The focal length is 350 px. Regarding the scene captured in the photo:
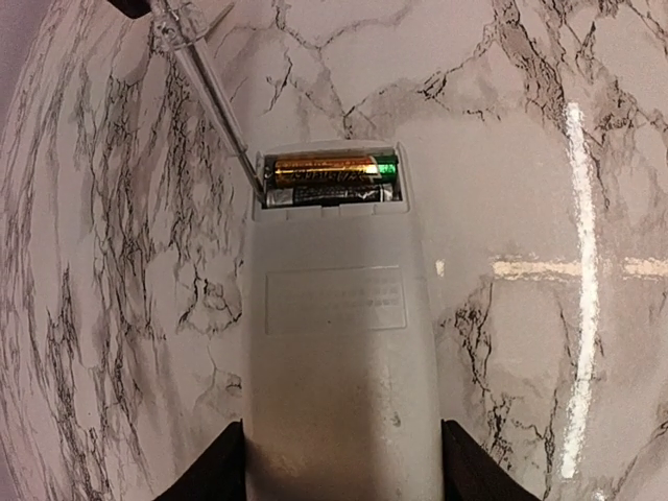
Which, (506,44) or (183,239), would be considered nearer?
(506,44)

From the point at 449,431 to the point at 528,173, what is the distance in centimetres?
9.0

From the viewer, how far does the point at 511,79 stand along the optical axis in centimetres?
11.4

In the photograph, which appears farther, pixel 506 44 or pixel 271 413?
pixel 506 44

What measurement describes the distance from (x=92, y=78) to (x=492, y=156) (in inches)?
12.16

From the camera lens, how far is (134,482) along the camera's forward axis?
17.5cm

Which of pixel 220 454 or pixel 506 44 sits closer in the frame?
pixel 220 454

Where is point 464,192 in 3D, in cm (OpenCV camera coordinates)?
(4.4, -2.3, 11.9)

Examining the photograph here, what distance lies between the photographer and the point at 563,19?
10.5cm

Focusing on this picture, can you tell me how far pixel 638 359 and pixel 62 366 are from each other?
351 millimetres

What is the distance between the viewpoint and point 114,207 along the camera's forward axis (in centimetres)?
18.8

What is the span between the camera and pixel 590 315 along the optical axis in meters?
0.10

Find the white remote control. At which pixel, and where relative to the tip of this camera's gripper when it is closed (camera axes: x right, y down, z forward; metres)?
(334,344), offset (-0.003, -0.031, -0.003)

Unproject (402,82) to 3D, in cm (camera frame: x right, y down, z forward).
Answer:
(2.5, -7.1, 12.9)

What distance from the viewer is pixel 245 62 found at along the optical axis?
0.521ft

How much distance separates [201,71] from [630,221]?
0.471 feet

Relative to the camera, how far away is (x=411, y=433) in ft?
0.27

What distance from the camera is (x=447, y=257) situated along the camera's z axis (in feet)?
0.39
